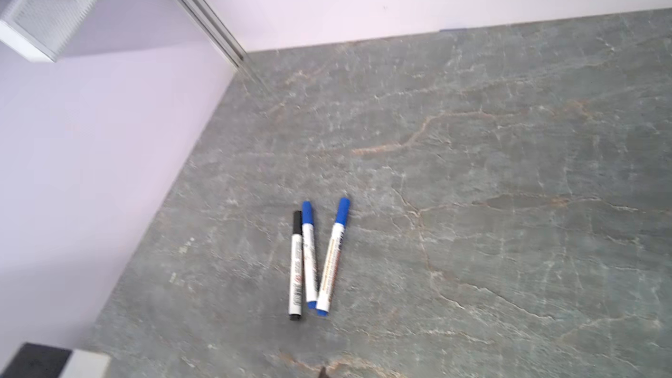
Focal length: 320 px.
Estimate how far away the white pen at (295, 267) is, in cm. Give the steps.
Physical span ≈ 13.6 cm
Opposite edges: (294, 319), (298, 211)
Span in the image = sqrt((298 - 294)^2 + (319 - 211)^2) = 108 px
Distance from the camera = focal length * physical span / span in the image = 320 * 13.6 / 108 = 40.3 cm
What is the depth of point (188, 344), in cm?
47.3
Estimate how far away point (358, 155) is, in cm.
43.6
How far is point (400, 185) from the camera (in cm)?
38.4
